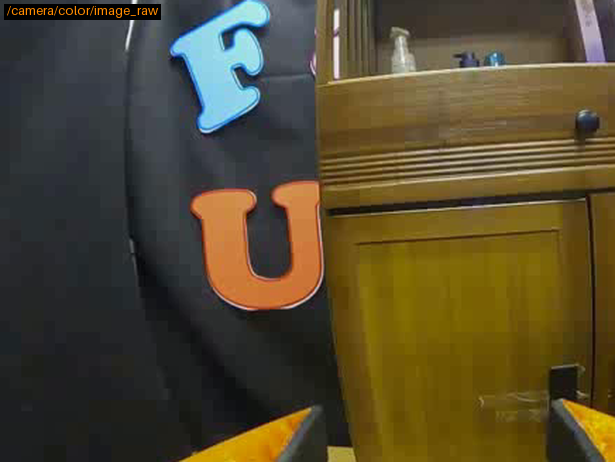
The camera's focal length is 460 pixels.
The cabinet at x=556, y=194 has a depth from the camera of 37.9 cm.
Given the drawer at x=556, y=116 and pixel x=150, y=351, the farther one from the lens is pixel x=150, y=351.
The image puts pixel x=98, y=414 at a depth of 79.6 cm.
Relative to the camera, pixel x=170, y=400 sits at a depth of 97.1 cm.
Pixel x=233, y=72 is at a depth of 96.5 cm.
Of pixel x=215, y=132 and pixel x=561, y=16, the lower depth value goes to pixel x=561, y=16.
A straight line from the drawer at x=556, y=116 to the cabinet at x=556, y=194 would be 8.9 cm long.
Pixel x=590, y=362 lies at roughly 37.1 cm from the camera.
